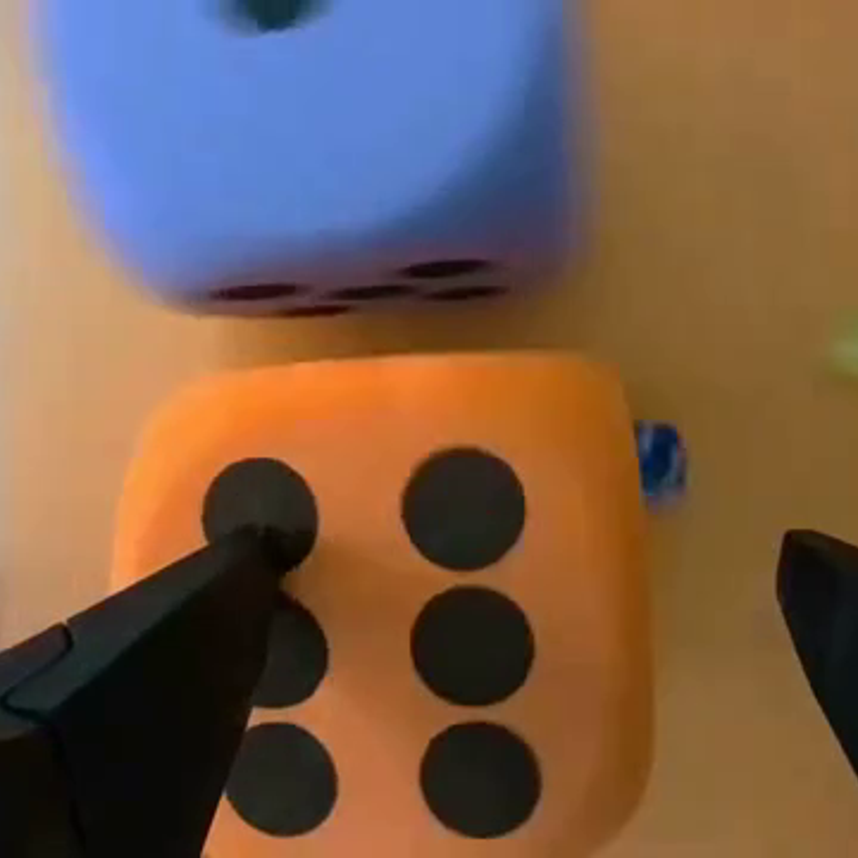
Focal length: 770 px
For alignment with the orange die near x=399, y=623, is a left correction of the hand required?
Yes.
